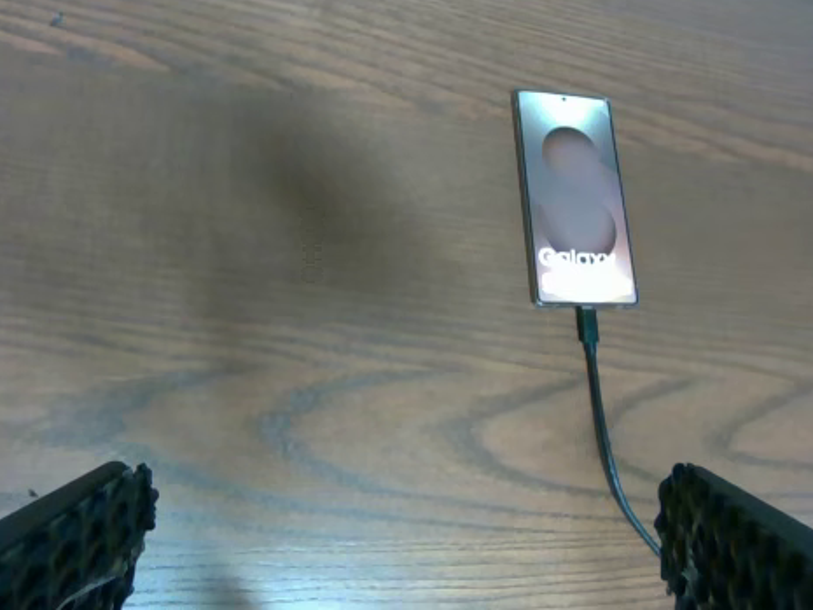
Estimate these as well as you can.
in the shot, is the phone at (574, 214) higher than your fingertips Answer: Yes.
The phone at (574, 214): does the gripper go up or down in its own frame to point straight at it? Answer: To aim directly at the phone at (574, 214), the end effector must shift, in its own frame, down.
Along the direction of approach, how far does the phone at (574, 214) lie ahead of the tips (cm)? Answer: The phone at (574, 214) lies ahead of the gripper tips, along the gripper axis, by 31.9 cm.
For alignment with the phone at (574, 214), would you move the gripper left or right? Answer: Measured against the claw, the phone at (574, 214) lies right.
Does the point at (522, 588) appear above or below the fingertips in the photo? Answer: In the photo, the point at (522, 588) is below the fingertips.
